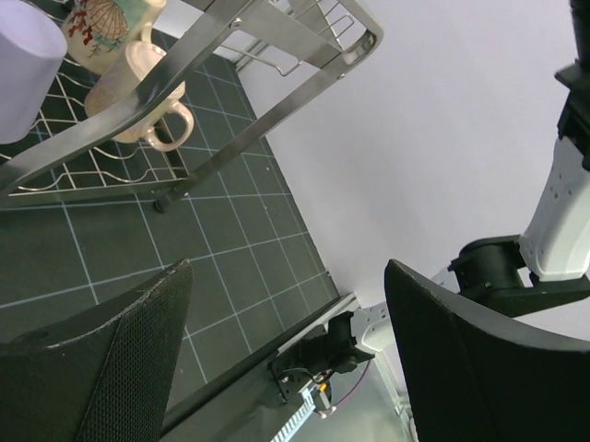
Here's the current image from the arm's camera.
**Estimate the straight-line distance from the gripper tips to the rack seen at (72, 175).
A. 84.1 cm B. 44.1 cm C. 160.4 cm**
B

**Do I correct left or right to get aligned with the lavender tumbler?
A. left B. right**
A

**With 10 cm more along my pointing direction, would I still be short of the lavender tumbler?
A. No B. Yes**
B

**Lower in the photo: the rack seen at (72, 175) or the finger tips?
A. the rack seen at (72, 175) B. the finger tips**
B

